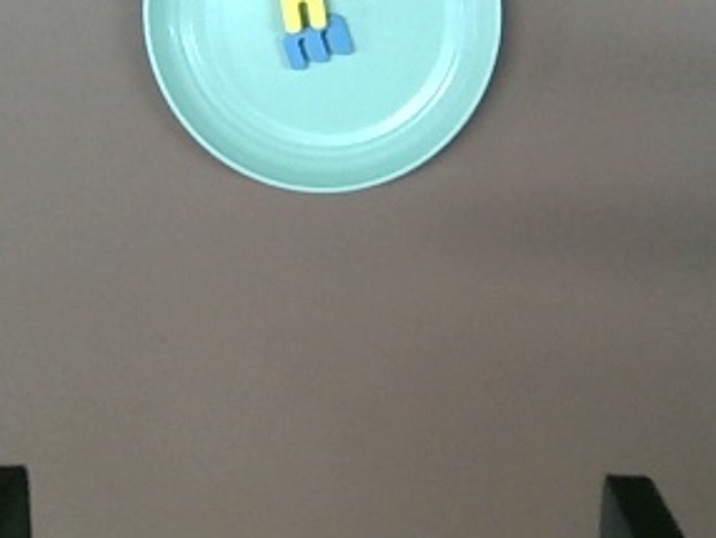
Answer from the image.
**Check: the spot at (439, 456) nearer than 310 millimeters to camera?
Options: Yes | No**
No

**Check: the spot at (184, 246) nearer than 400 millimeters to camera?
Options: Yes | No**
No

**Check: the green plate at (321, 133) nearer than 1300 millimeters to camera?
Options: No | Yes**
Yes

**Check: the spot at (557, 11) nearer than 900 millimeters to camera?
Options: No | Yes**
Yes

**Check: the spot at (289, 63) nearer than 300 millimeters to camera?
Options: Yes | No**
No

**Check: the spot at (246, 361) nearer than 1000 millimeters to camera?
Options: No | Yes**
Yes

